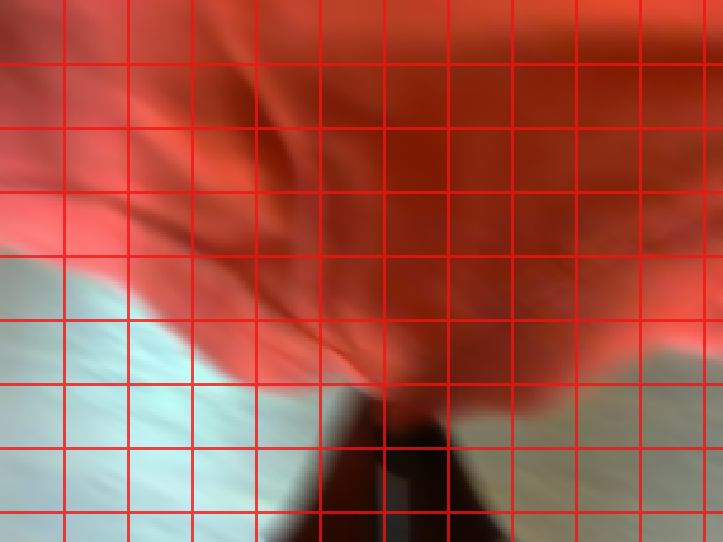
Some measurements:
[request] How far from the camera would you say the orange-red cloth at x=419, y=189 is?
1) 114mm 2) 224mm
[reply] 1) 114mm
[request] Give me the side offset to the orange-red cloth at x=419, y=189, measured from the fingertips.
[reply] Right: 4mm.
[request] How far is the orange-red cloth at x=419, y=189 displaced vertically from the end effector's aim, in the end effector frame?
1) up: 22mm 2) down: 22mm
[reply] 1) up: 22mm
